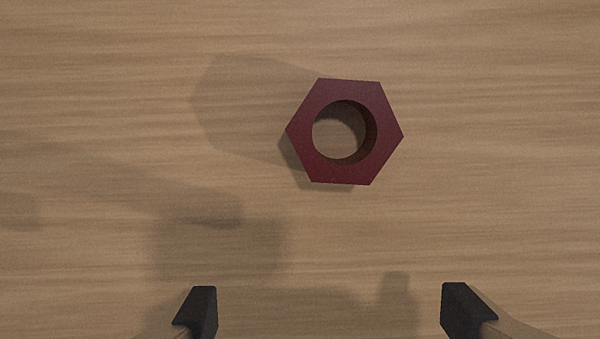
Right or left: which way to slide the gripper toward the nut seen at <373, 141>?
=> Pretty sure it's right.
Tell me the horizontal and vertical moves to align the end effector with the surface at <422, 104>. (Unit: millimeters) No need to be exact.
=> Go 43 millimeters to the right and 67 millimeters up.
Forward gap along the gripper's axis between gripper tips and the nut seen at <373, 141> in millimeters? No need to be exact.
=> 24 millimeters from the fingertips.
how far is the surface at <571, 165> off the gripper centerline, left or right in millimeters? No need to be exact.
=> Roughly 111 millimeters to the right for the surface at <571, 165>.
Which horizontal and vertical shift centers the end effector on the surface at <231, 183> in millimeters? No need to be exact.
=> Move the gripper 40 millimeters to the left and 33 millimeters up.
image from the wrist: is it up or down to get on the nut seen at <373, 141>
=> Direction: up.
